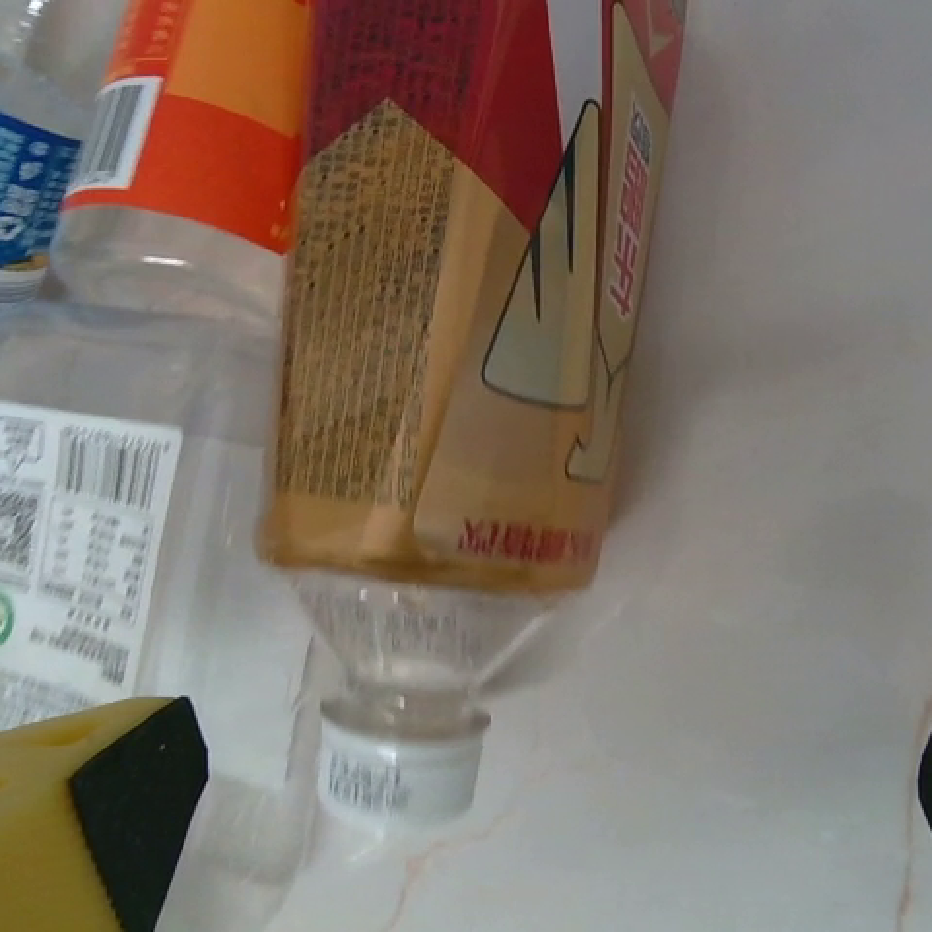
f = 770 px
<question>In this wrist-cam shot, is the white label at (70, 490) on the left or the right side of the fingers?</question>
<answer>left</answer>
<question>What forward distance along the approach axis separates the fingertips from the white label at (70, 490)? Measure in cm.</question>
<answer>around 7.2 centimeters</answer>
